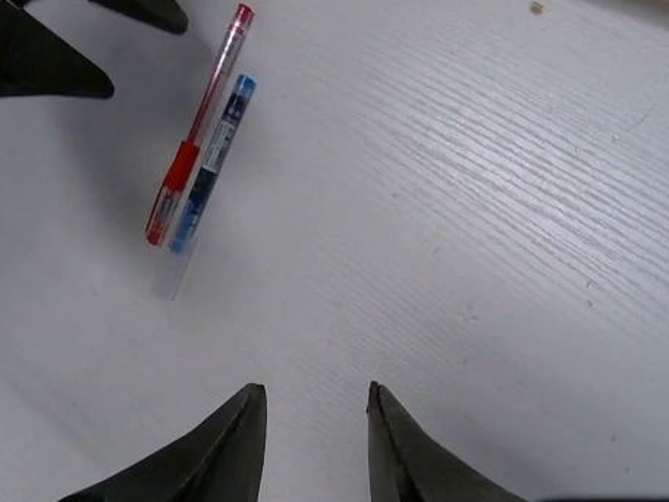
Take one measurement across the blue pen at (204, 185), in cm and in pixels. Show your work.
Real span ≈ 13.6 cm
Endpoints: (165, 287), (247, 76)
Span in the image = sqrt((247 - 165)^2 + (287 - 76)^2) = 226 px
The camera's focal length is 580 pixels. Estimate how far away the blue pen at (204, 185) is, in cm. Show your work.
Depth = focal length * real span / span in the image = 580 * 13.6 / 226 = 34.9 cm
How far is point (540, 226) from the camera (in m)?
0.290
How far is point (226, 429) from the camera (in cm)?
10.9
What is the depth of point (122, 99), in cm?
36.5
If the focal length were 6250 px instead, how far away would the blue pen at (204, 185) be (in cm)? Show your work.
Depth = focal length * real span / span in the image = 6250 * 13.6 / 226 = 376.1 cm
